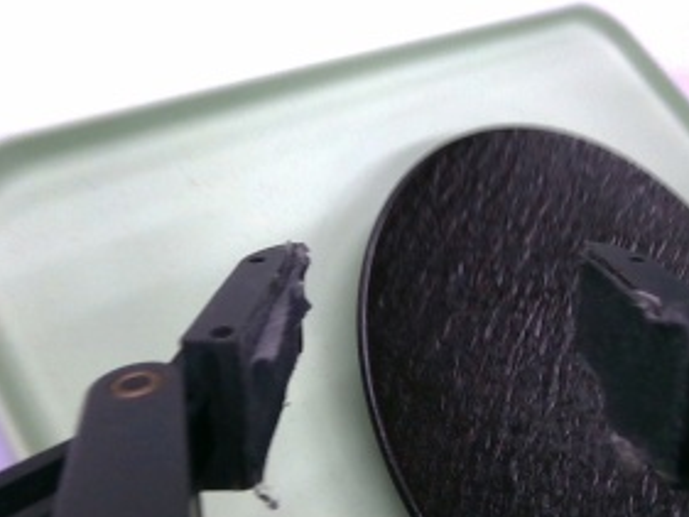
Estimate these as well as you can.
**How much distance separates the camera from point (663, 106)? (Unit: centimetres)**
About 32 cm from the camera.

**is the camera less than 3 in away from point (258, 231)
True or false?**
False.

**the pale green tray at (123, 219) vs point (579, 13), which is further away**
It's point (579, 13).

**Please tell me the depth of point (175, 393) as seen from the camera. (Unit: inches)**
About 3 in.

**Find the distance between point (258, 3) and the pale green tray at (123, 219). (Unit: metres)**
It comes to 0.13 m.

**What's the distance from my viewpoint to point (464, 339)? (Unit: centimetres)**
It's roughly 19 cm from the lens.

